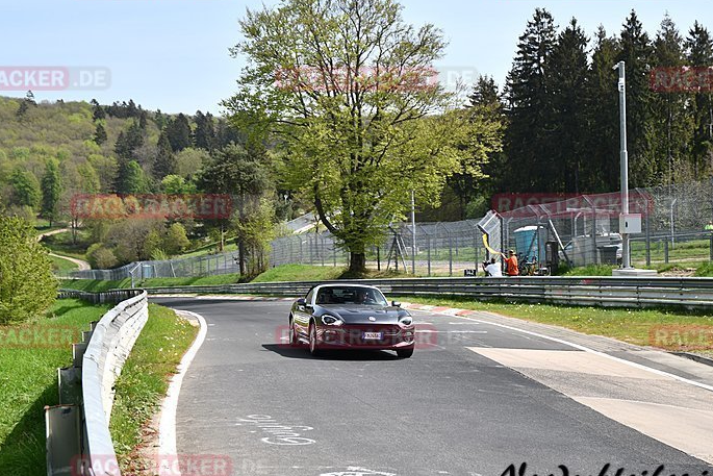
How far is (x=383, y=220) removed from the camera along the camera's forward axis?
42881mm

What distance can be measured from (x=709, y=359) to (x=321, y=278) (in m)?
37.9

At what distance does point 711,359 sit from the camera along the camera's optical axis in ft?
44.8

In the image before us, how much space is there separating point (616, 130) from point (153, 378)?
206 feet

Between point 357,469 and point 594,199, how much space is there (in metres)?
29.5

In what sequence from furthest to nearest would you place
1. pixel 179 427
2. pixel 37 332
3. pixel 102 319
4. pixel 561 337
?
1. pixel 37 332
2. pixel 561 337
3. pixel 102 319
4. pixel 179 427

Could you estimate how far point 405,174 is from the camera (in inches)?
1657

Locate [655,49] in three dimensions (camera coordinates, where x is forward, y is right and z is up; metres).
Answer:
(75.29, 26.20, 16.52)

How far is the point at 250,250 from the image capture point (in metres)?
64.9

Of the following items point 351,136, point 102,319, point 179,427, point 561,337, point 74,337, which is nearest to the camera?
point 179,427

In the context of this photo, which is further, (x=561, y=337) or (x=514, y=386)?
(x=561, y=337)

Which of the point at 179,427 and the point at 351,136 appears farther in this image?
the point at 351,136

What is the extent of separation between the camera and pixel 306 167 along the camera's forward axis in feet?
136

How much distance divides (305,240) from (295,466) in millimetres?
53483

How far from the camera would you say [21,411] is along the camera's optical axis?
10.5 meters

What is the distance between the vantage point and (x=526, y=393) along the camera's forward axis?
34.6 ft

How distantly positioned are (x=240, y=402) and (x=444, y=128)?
33.6 metres

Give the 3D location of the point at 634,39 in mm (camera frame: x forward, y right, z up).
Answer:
(70691, 22869, 16362)

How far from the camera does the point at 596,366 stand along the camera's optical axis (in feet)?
43.8

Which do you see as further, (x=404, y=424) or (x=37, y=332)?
(x=37, y=332)

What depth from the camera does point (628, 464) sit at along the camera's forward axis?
6.90 m

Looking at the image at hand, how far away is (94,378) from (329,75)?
37.6m

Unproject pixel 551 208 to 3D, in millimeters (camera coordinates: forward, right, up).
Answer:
(35951, 8115, 1215)
